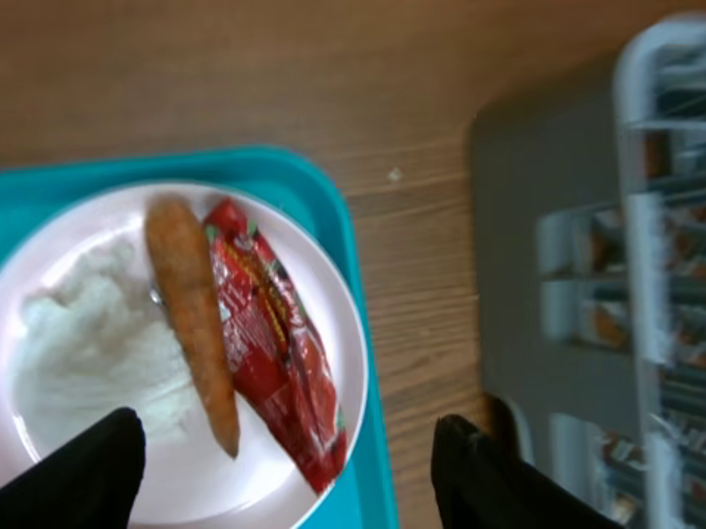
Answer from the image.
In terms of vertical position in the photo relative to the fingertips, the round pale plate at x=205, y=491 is further down.
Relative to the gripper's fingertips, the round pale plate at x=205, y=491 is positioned 0.042 m to the left, 0.138 m down and 0.097 m forward.
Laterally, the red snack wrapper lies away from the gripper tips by 0.005 m to the left.
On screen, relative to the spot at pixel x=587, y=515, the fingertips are higher.
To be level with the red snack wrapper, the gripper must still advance 0.113 m.
